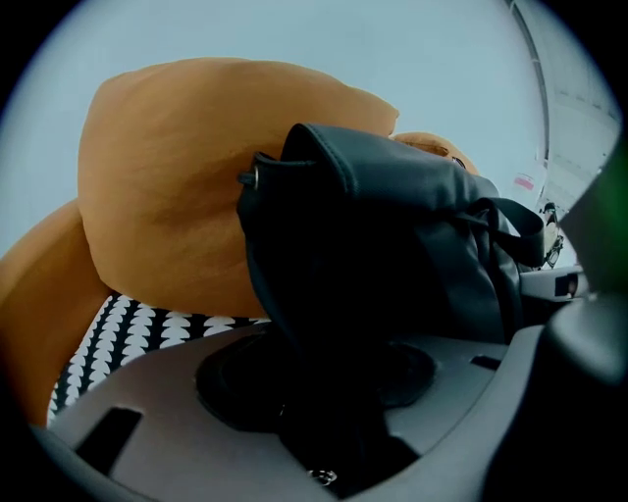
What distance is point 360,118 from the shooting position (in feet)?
0.43

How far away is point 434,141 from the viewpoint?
219 millimetres

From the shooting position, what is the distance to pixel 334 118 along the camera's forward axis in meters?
0.12

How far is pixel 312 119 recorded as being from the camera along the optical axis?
114 mm

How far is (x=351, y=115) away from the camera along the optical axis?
4.91 inches

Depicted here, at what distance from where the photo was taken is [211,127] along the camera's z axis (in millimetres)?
86

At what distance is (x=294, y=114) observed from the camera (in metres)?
0.11
